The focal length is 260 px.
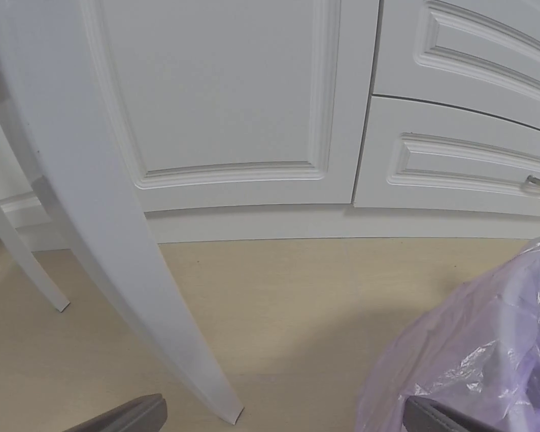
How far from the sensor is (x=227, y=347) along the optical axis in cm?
32.7

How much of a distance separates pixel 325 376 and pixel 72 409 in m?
0.355

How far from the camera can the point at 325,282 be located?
16.25 inches

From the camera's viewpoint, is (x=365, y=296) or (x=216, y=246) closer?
(x=365, y=296)

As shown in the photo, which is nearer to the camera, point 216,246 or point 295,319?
point 295,319

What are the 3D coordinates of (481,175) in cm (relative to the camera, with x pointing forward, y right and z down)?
(38.3, 36.4, -8.8)

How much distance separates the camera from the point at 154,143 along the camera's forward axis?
0.374 meters

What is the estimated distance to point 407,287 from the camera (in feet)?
1.297

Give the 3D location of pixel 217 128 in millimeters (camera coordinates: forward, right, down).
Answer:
(364, -72, -122)

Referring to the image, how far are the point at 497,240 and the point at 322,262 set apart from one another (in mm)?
430

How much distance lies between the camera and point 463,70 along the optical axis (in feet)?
0.957

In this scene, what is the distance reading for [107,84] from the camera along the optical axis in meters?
0.316

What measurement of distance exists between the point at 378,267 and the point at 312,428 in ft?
0.946

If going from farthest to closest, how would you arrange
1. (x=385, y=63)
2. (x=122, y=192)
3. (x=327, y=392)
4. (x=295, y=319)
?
(x=295, y=319) > (x=385, y=63) > (x=327, y=392) > (x=122, y=192)

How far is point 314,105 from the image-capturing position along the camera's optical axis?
34.3 cm

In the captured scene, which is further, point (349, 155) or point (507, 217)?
point (507, 217)

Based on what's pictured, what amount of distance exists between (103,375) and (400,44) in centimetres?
58.8

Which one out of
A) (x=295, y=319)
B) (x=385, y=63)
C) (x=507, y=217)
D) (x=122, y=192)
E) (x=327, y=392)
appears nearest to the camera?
(x=122, y=192)

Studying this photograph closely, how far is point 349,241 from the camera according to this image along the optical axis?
48.8 cm

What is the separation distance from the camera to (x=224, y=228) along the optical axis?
0.483m

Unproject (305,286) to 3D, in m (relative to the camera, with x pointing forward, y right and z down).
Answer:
(0.408, 0.057, 0.112)

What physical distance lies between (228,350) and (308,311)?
0.131 m

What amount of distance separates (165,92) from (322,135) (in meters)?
0.218
